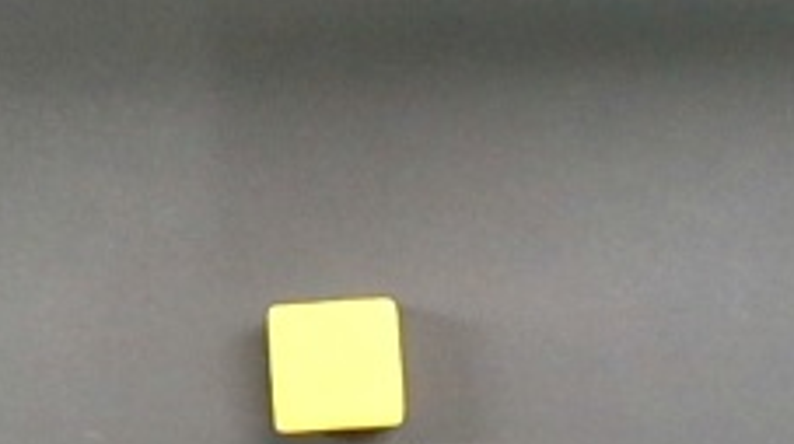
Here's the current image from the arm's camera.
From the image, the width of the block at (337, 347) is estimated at 5 centimetres.
